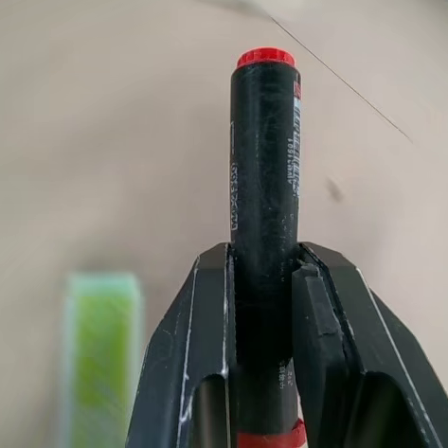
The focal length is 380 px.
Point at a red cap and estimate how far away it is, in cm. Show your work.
Pixel: (263, 54)
Endpoints: (239, 57), (292, 57)
Size in the image = 292 - 239 = 53 px
Actual size ~ 1.3 cm
Distance = focal length * actual size / size in the image = 380 * 1.3 / 53 = 9.3 cm
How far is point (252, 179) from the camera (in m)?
0.09
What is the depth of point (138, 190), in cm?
15.0
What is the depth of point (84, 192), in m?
0.15
